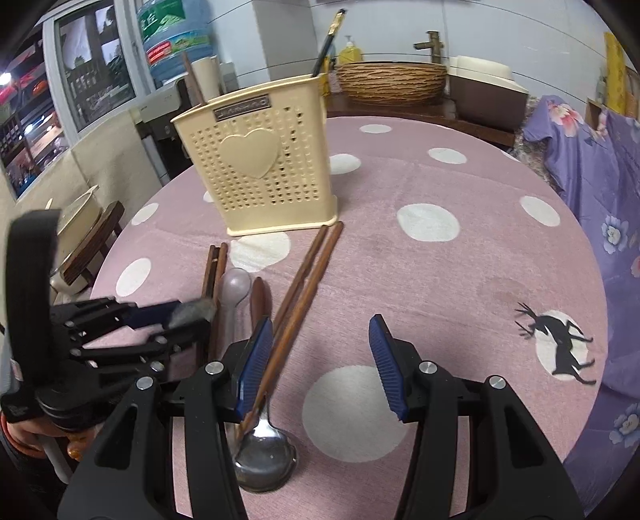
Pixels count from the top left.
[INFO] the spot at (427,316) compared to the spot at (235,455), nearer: the spot at (235,455)
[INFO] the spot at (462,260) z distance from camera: 8 in
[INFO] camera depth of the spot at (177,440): 5 in
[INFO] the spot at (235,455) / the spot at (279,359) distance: 3 in
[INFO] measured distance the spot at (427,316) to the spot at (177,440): 9 in
